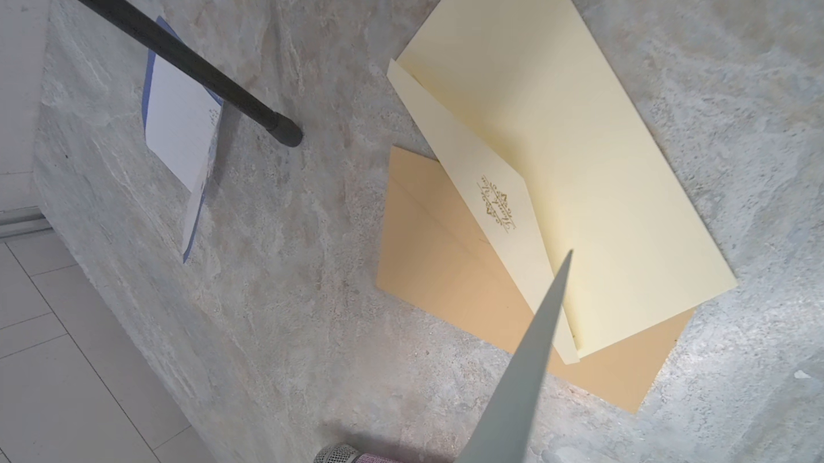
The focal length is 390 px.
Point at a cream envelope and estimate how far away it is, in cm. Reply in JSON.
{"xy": [502, 77], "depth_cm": 23.0}
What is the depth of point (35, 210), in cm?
60.9
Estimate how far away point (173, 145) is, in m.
0.391
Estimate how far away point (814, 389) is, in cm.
21.5
